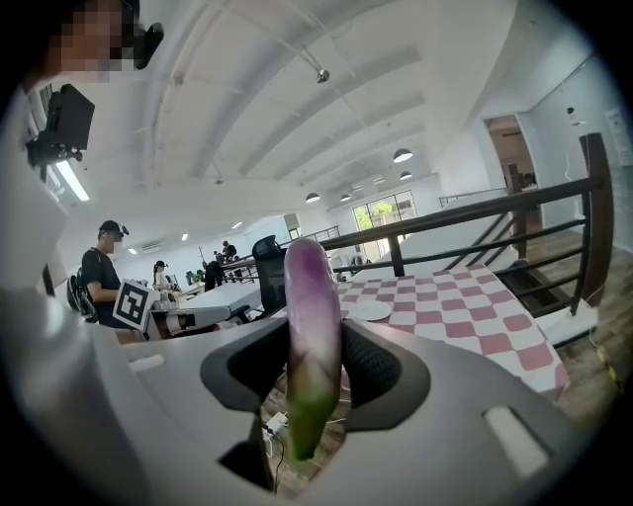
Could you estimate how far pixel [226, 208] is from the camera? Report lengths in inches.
169.9

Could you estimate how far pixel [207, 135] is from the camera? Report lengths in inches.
91.9

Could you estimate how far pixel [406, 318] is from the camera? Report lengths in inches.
17.8

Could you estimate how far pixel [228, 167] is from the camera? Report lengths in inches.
148.2

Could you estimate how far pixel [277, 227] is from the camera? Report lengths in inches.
232.1

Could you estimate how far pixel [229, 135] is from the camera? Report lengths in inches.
105.0

